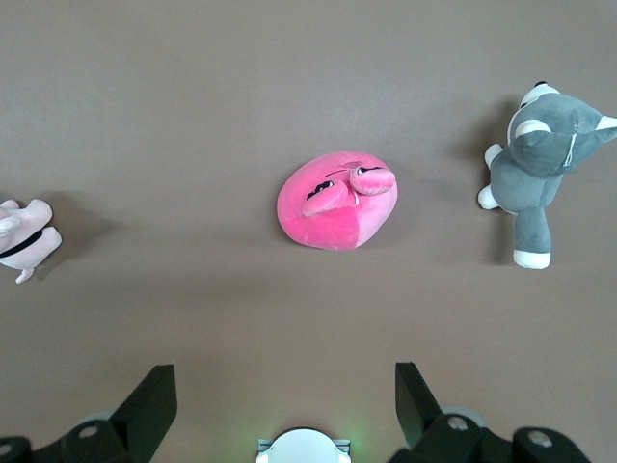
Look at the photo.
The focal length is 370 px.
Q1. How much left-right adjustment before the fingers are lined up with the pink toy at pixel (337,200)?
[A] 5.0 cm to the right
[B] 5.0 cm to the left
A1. A

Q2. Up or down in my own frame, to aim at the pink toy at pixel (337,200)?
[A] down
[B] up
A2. B

